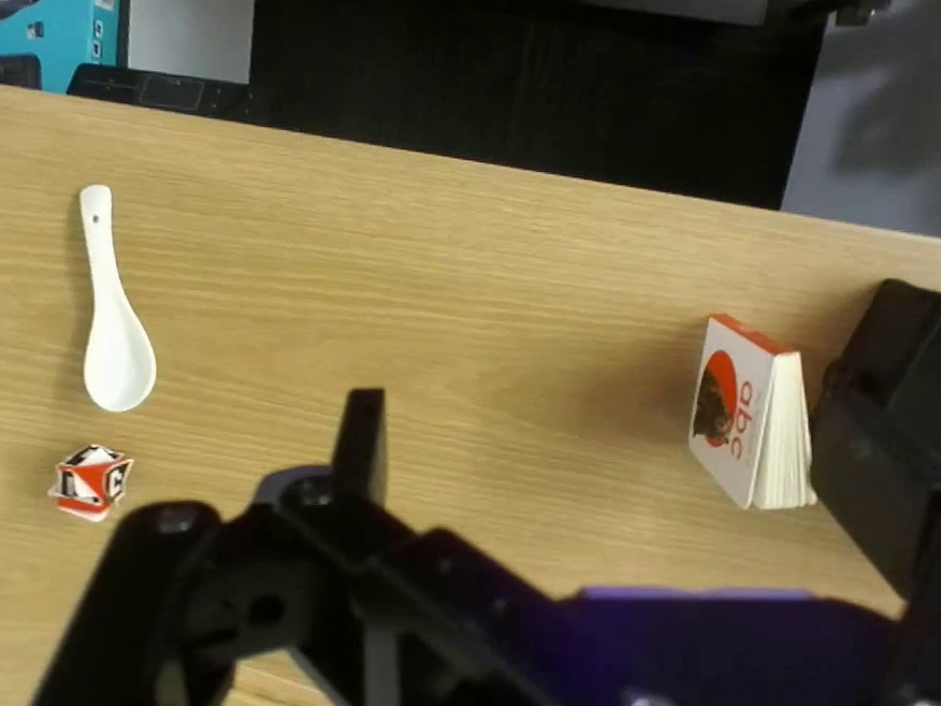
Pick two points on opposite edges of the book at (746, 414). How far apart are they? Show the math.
True size ≈ 11.0 cm
Edges: (738, 321), (756, 508)
Size in pixels = √((756 − 738)² + (508 − 321)²) = 188 px
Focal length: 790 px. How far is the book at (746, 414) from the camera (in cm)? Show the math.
Depth = focal length × true size ÷ size in pixels = 790 × 11.0 ÷ 188 = 46.2 cm
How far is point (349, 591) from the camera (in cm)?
10.0
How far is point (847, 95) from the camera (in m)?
1.16
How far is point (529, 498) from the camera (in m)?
0.54
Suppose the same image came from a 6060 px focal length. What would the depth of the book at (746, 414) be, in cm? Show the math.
Depth = focal length × true size ÷ size in pixels = 6060 × 11.0 ÷ 188 = 354.6 cm
